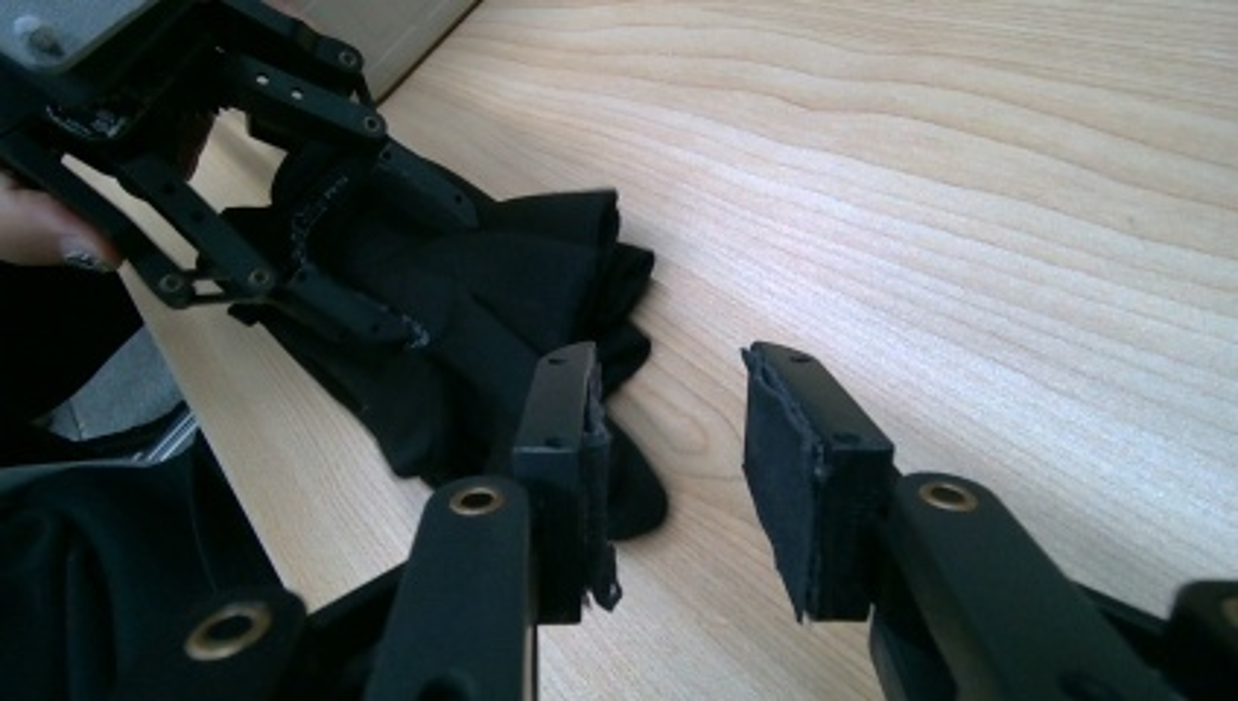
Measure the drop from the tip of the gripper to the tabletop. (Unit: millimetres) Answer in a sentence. The drop is 59 millimeters.
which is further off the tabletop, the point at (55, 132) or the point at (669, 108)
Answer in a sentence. The point at (55, 132) is higher.
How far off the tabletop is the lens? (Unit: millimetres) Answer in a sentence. The camera is at 155 millimeters.
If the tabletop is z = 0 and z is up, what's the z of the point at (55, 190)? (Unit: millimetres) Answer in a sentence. Its height is 96 millimeters.
